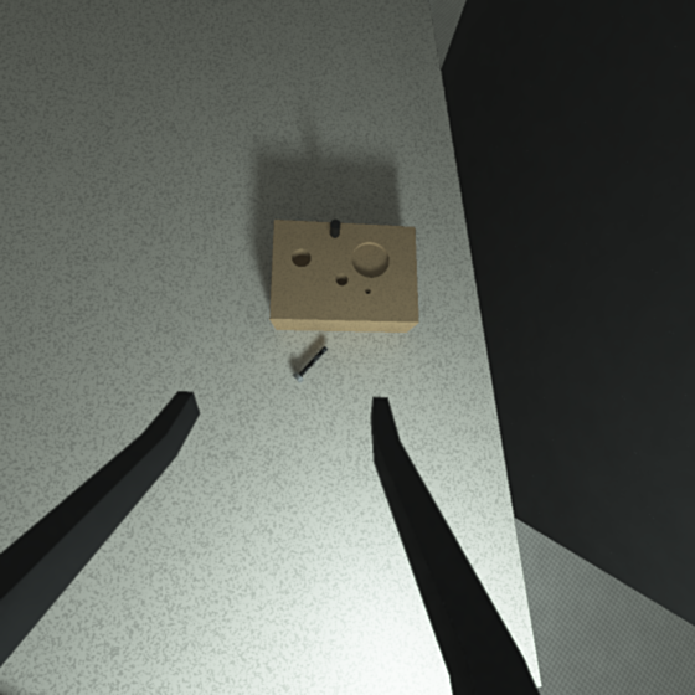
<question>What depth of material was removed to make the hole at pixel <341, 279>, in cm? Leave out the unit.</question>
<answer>1.4</answer>
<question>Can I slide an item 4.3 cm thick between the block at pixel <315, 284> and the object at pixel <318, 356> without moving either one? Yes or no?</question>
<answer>no</answer>
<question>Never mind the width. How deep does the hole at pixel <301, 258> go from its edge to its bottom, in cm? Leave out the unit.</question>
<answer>1.5</answer>
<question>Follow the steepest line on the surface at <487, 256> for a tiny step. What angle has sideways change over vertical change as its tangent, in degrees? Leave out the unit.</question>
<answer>0</answer>
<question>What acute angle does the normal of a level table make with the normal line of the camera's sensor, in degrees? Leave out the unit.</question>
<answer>11</answer>
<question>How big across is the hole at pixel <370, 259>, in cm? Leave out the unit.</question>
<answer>4.6</answer>
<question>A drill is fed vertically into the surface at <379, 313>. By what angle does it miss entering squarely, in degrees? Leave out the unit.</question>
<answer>0</answer>
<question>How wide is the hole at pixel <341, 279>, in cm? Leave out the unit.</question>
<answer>1.5</answer>
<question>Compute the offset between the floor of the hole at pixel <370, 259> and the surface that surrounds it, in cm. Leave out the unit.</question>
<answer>0.5</answer>
